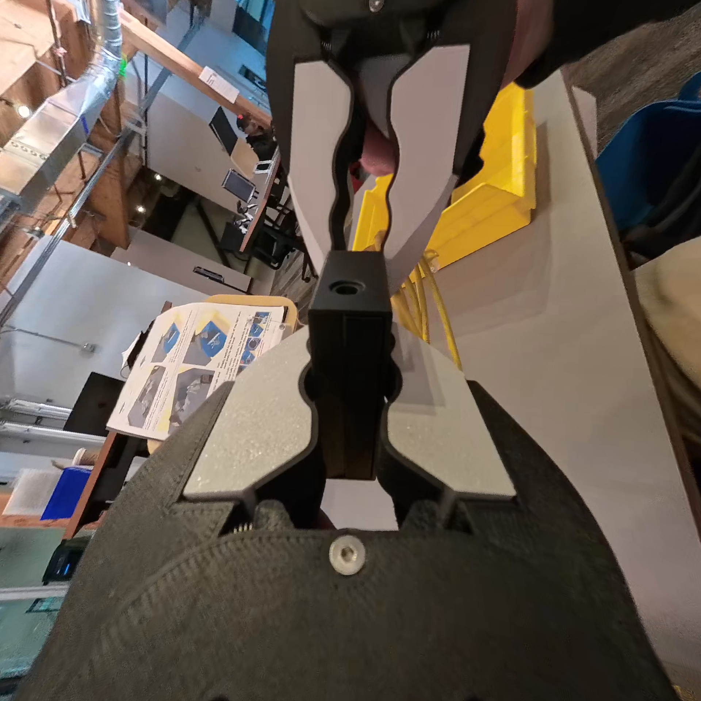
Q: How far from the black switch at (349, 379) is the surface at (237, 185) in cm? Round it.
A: Around 395 centimetres.
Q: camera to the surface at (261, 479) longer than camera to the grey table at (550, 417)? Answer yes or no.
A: No.
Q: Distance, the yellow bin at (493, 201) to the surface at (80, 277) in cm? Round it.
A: They're about 544 centimetres apart.
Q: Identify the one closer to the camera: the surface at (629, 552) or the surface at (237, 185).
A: The surface at (629, 552) is closer to the camera.
